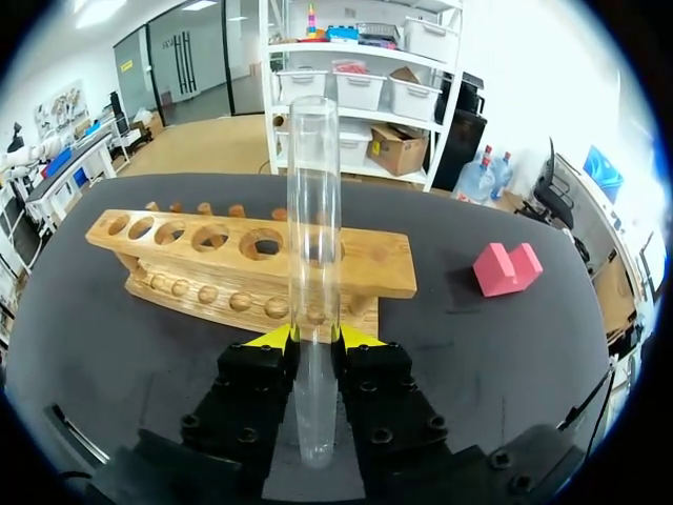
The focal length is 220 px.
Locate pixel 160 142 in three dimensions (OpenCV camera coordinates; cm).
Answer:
(-239.2, -151.4, 237.1)

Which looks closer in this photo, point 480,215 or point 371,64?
point 480,215

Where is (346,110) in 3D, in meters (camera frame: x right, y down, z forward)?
(0.139, -0.785, 1.128)

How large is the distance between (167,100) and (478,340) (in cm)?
436.0

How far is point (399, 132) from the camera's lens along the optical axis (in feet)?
4.226

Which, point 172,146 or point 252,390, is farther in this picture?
point 172,146

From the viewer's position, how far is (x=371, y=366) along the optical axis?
0.070 m

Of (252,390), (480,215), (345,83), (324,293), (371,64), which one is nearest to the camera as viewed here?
(252,390)

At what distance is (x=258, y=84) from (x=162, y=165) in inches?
65.84

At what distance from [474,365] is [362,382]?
0.489 feet

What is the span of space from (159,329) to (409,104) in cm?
141.5

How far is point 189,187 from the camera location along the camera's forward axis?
27.9 centimetres

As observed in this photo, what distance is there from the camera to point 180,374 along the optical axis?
12.6cm

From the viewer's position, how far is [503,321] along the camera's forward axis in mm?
162

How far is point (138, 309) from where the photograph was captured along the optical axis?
0.155m

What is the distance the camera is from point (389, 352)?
0.078 meters

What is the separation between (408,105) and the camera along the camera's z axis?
1.041m
